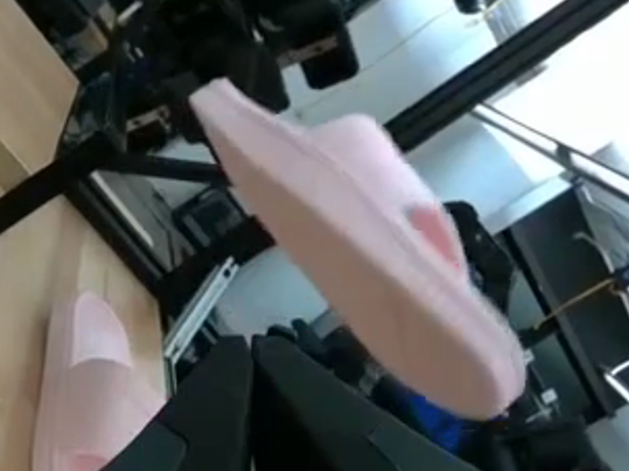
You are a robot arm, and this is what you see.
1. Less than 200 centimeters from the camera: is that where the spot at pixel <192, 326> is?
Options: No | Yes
Yes
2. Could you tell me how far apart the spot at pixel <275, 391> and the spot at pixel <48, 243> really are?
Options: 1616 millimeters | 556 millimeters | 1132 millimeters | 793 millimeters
556 millimeters
